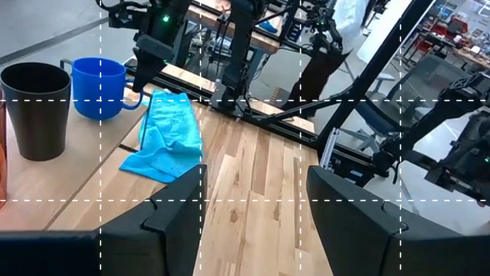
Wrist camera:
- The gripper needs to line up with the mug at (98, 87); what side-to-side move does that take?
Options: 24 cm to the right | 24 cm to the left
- 24 cm to the left
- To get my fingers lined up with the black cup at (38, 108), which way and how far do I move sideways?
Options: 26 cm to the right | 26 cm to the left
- 26 cm to the left
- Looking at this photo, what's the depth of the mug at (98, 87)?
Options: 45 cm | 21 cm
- 45 cm
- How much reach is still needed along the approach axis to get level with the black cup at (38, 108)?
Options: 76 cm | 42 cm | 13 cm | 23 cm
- 23 cm
